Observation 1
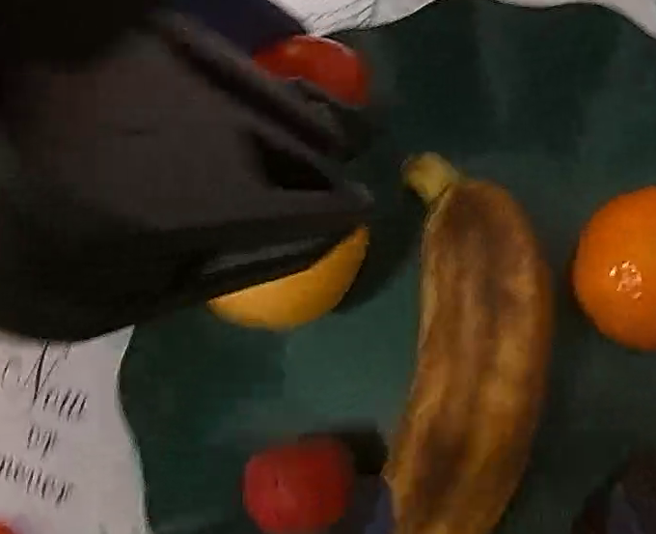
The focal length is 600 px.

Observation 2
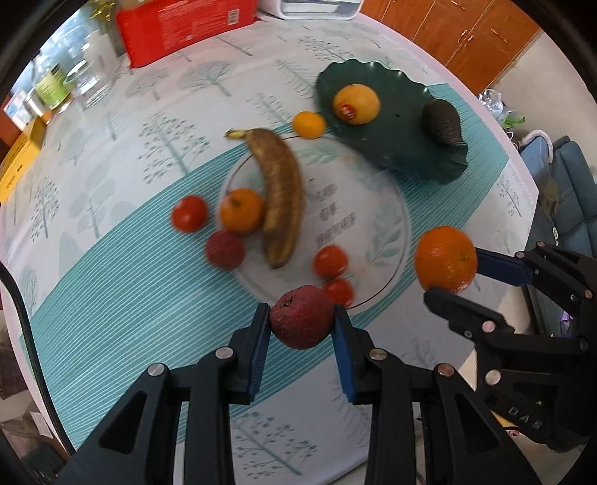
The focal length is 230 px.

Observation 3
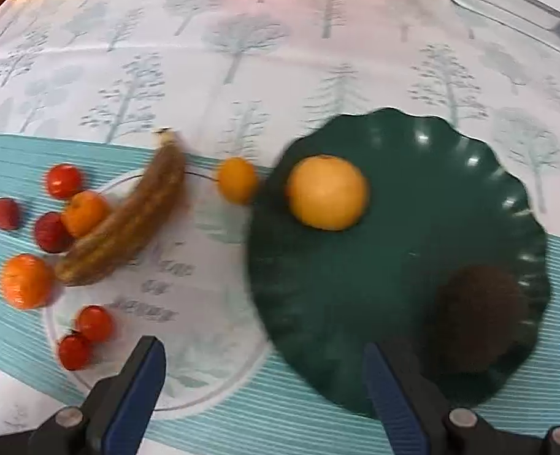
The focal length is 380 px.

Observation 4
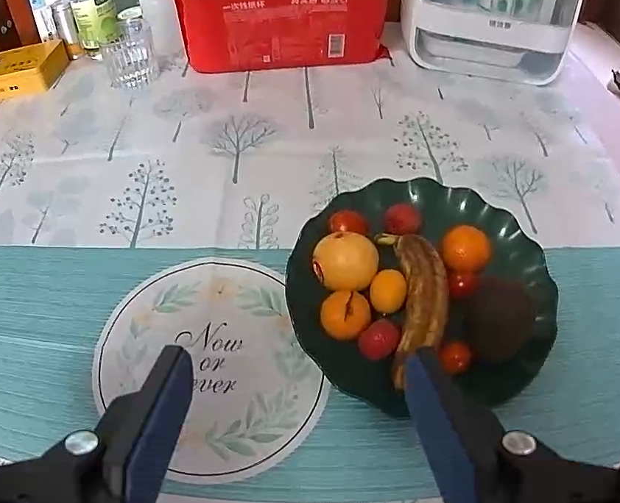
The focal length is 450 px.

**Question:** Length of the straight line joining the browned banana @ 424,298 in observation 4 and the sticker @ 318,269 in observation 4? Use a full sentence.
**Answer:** As the crow flies, the browned banana @ 424,298 in observation 4 to the sticker @ 318,269 in observation 4 is 0.090 metres.

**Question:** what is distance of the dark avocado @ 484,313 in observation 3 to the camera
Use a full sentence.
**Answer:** The dark avocado @ 484,313 in observation 3 has a depth from the camera of 0.204 metres.

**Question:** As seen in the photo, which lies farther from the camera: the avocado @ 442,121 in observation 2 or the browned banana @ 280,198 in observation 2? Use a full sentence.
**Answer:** Depth comparison of the avocado @ 442,121 in observation 2 and the browned banana @ 280,198 in observation 2: the farther is the avocado.

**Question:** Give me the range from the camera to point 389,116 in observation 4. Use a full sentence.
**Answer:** Point 389,116 in observation 4 has a depth from the camera of 0.552 metres.

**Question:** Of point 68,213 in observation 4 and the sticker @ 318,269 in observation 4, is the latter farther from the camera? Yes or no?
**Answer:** no

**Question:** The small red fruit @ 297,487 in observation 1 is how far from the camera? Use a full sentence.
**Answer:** From where the picture was taken, the small red fruit @ 297,487 in observation 1 is about 0.157 metres away.

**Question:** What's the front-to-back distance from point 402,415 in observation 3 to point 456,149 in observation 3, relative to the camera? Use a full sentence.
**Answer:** Subtracting the depth of point 402,415 in observation 3 from that of point 456,149 in observation 3 gives 0.211 metres.

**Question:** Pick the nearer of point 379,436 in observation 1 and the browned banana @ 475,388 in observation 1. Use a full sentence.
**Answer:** Between point 379,436 in observation 1 and the browned banana @ 475,388 in observation 1, the one closer to the camera is the browned banana @ 475,388 in observation 1.

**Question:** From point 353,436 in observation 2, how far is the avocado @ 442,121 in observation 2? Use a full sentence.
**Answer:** The real-world distance between point 353,436 in observation 2 and the avocado @ 442,121 in observation 2 is approximately 0.400 metres.

